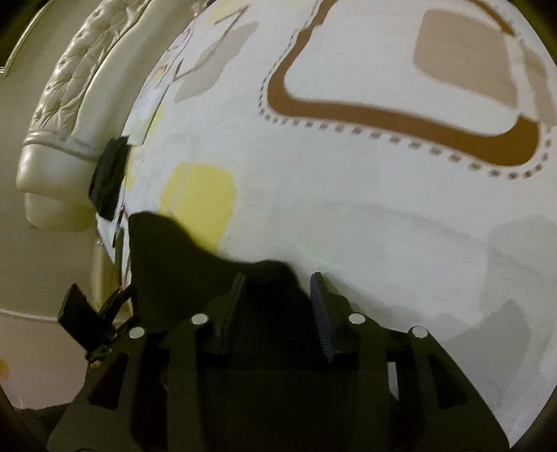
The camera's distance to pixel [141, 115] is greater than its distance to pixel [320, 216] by 40.4 centimeters.
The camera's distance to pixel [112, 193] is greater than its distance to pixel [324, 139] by 41.8 centimeters.
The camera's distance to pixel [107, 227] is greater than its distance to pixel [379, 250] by 48.1 centimeters.
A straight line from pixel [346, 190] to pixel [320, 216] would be 2.4 centimeters long.
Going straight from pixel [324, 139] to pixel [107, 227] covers 79.6 centimeters.
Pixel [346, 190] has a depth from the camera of 12.6 centimeters.
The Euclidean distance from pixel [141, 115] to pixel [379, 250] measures 77.5 centimeters.
